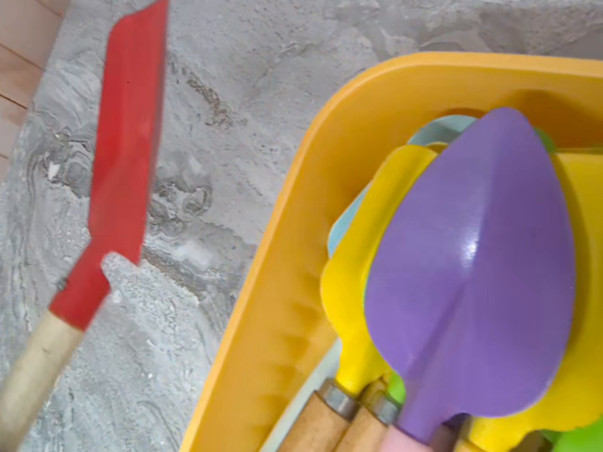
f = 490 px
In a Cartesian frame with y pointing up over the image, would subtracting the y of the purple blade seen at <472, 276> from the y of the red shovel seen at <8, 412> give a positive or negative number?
Negative.
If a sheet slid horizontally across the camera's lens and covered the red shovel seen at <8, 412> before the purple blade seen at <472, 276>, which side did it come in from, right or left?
Left.
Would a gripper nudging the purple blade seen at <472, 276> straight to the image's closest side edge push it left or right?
Right.
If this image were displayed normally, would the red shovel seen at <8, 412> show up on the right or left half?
Left.
